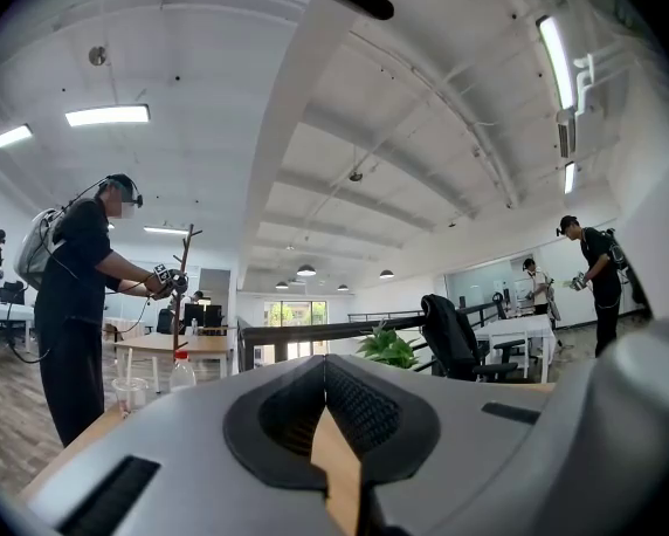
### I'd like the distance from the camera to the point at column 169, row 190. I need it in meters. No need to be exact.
About 2.83 m from the camera.

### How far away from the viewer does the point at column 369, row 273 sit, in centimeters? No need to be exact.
It's 687 cm away.

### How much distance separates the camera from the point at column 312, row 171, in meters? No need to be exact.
Somewhere near 3.18 m.

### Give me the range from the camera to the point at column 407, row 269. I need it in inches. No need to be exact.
I'd say 241 in.

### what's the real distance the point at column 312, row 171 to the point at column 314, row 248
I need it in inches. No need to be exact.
Roughly 124 in in a straight line.

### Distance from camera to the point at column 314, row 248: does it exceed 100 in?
Yes.

